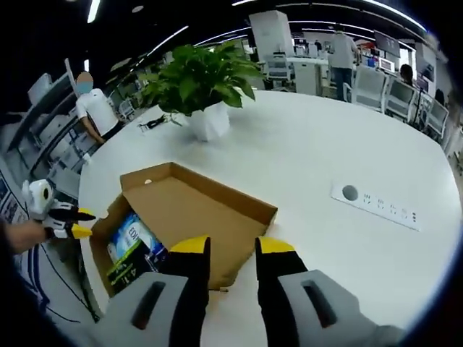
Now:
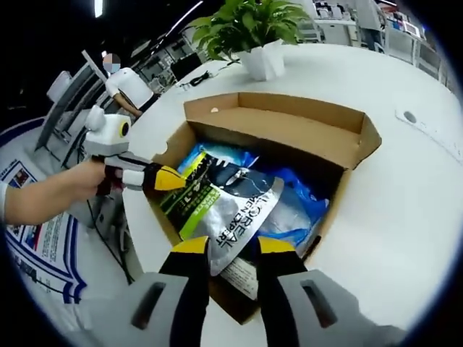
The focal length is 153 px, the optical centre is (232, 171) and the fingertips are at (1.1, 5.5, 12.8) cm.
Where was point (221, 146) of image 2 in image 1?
[144, 225]
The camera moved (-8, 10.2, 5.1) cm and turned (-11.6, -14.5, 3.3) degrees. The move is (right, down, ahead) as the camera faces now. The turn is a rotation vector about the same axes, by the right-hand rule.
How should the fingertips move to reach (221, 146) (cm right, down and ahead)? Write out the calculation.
Same point in image 1: (144, 225)
Lens distortion: too large to triangulate
Estimated depth ≈ 26.1 cm
Right of the camera = (x - centre x) * depth / focal length = (221 - 232) * 26.1 / 153 = -1.9 cm
Down from the camera = (y - centre y) * depth / focal length = (146 - 171) * 26.1 / 153 = -4.3 cm
Offset = (right, down, depth) - fingertips = (-1.9, -4.3, 26.1) - (1.1, 5.5, 12.8) = (-3.0, -9.8, 13.3) cm
If I closed now, would that point be between the fingertips? no
